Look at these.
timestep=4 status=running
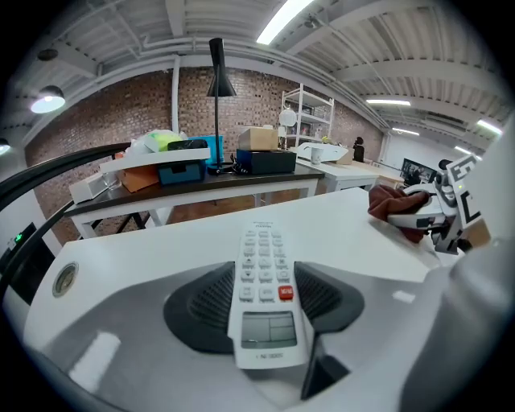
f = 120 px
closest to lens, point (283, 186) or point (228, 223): Point (228, 223)
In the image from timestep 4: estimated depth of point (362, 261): 116 mm
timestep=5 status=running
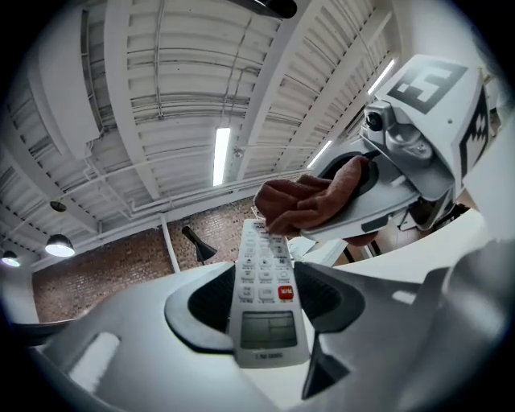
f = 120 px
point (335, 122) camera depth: 3085 mm
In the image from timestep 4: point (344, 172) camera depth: 567 mm
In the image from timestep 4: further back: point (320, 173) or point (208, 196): Point (320, 173)
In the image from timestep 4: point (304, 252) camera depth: 135 mm
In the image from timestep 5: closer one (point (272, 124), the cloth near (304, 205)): The cloth near (304, 205)
